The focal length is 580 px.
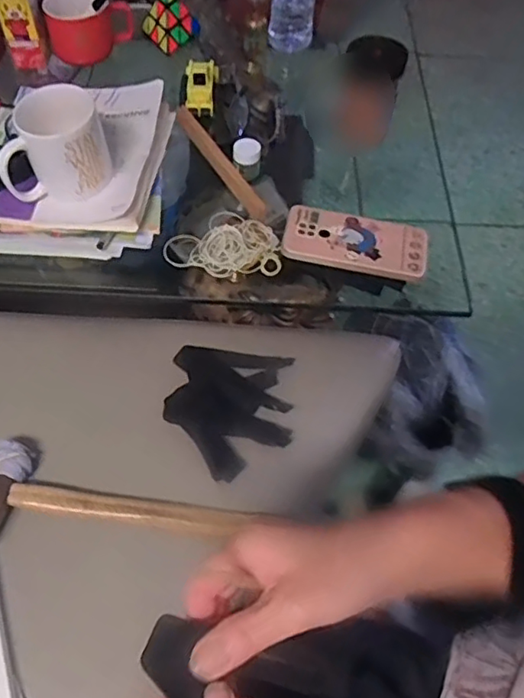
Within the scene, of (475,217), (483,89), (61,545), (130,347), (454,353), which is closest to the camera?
(61,545)

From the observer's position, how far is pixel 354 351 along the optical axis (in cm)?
67.6

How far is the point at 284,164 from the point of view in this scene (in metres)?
1.33

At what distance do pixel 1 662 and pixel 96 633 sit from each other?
0.256ft

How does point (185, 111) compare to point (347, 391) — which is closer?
point (347, 391)

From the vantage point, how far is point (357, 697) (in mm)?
398

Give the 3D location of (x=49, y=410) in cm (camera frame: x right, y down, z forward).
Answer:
(-25.7, 7.5, 67.1)

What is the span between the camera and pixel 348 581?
29.4 cm

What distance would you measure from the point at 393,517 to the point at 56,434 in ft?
1.56

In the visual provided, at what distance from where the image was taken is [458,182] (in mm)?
1418

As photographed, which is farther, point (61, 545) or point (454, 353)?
point (454, 353)

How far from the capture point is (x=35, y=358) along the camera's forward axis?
0.68 m

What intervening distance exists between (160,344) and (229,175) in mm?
232

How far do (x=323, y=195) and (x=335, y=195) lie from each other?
1.10 inches

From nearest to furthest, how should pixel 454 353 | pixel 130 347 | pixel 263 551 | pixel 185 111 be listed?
pixel 263 551, pixel 130 347, pixel 185 111, pixel 454 353

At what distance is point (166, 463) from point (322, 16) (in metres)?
1.66

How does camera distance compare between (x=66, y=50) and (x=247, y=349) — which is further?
(x=66, y=50)

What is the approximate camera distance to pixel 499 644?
1.501ft

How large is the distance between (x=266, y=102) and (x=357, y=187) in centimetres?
32.1

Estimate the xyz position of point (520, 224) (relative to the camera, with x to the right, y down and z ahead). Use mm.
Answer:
(579, -278, 1372)

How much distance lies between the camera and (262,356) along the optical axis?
0.65m

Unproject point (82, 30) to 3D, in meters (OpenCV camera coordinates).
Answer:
(-0.258, -0.455, 0.831)

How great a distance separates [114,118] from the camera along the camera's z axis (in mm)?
753
